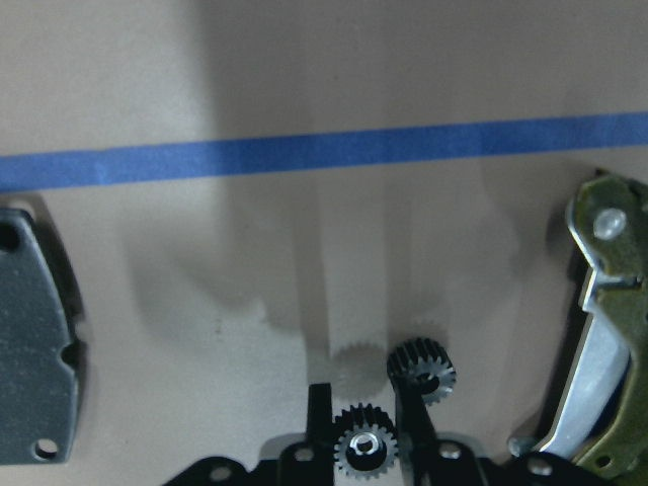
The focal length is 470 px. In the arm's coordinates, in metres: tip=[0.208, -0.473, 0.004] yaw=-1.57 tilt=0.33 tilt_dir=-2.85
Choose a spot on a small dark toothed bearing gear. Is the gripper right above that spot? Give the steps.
Small dark toothed bearing gear: pixel (419, 359)
Where the gripper would land: (363, 412)
Offset right in the picture ≈ 0.017 m
Offset up in the picture ≈ 0.024 m
Picture right, in the arm's axes = (cos(yaw), sin(yaw)) = (cos(-1.57), sin(-1.57)) = (0.001, -1.000)
Picture up, in the arm's axes = (-sin(yaw), cos(yaw)) = (1.000, 0.001)
Move = offset right × picture right + offset up × picture up = 0.017 × (0.001, -1.000) + 0.024 × (1.000, 0.001) = (0.024, -0.017) m
Goal = tip + move = (0.208, -0.473) + (0.024, -0.017) = (0.232, -0.490) m
Distance to move = √(0.024² + (-0.017)²) = 0.029 m
Lined up (within 0.02 m)? 0.029 ≥ 0.02, so no
